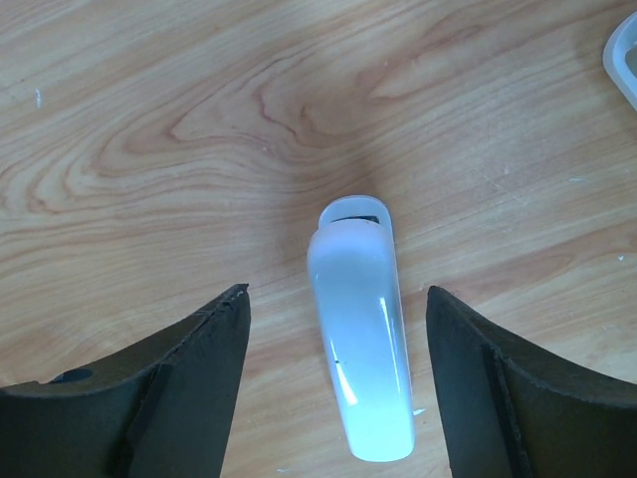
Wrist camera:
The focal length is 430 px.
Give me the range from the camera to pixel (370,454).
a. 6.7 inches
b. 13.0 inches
a
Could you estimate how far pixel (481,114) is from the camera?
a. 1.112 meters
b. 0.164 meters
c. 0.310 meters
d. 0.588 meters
b
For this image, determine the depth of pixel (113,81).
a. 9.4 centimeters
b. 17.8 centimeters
b
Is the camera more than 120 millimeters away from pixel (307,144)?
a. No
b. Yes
b
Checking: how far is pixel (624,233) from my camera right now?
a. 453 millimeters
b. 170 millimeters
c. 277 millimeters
b
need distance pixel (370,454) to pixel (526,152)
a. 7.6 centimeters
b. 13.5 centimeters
b
